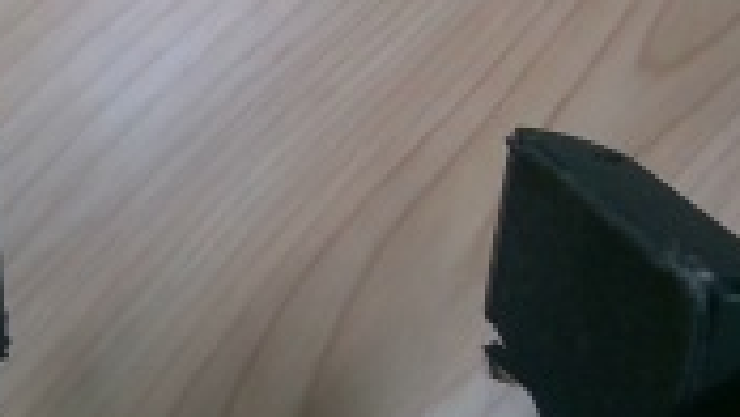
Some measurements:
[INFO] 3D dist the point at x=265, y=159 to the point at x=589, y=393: 65 mm
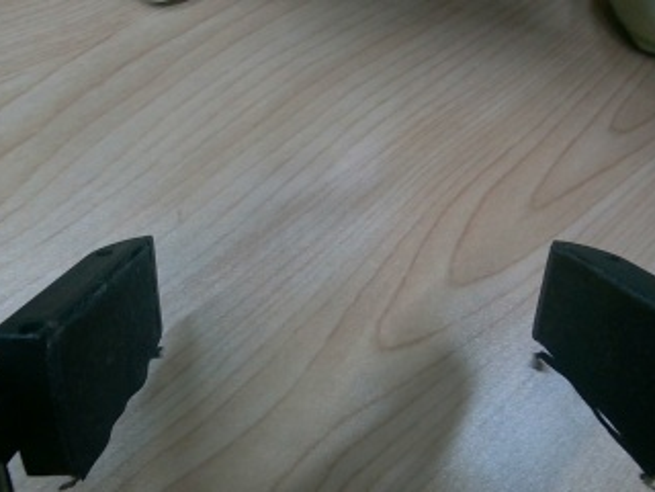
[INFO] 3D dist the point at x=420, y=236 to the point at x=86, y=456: 94 mm
